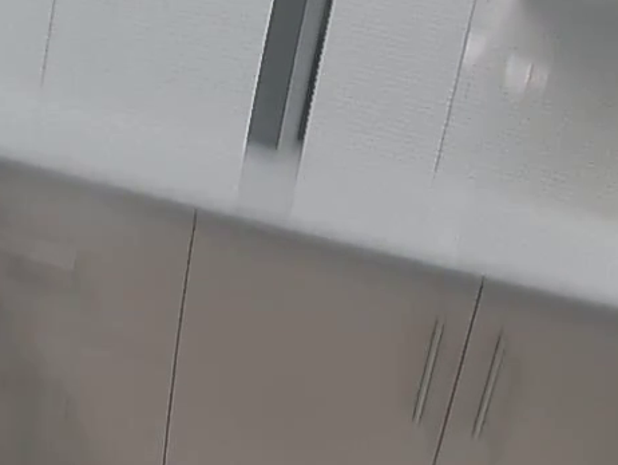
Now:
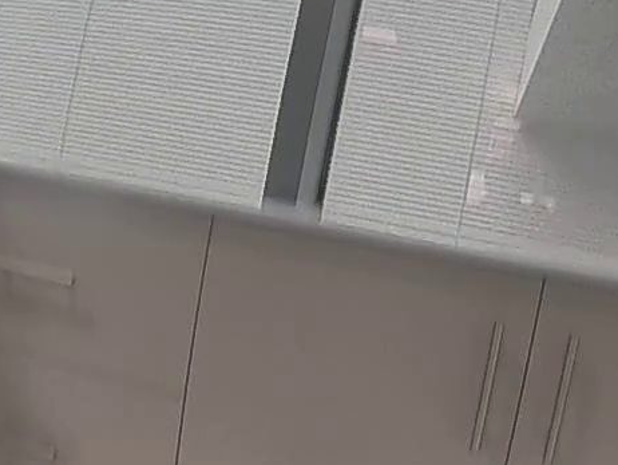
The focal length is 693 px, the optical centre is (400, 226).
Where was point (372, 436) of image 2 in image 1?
[333, 402]
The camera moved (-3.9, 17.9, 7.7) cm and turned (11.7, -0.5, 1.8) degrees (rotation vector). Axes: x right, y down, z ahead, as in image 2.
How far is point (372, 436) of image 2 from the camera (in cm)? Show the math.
Same point in image 1: (333, 402)
Lens distortion: small
Without the rotation = (333, 402) rotated by (-11.7, 0.5, -1.8) degrees = (342, 565)
Disparity in y = 565 − 436 = 129 px
Pixels from centre = 565 − 226 = 339 px
Depth = (focal length × move down − pixels from centre × move ahead) / disparity = (693 × 17.9 − 339 × 7.7) / 129 = (12404.7 − 2610.3) / 129 = 9794.4 / 129 = 75.9 cm
